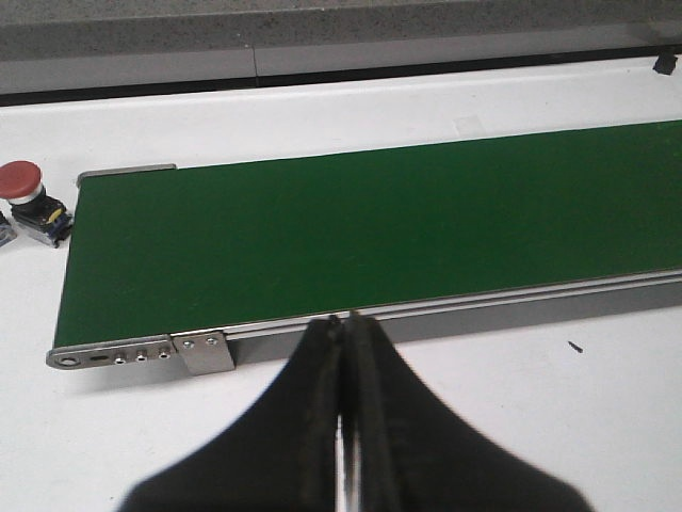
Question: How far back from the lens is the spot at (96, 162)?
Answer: ~52 cm

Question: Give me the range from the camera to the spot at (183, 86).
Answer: ~59 cm

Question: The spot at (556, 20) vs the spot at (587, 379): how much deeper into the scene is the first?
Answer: ~16 cm

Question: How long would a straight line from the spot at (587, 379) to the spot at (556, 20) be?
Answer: ~38 cm

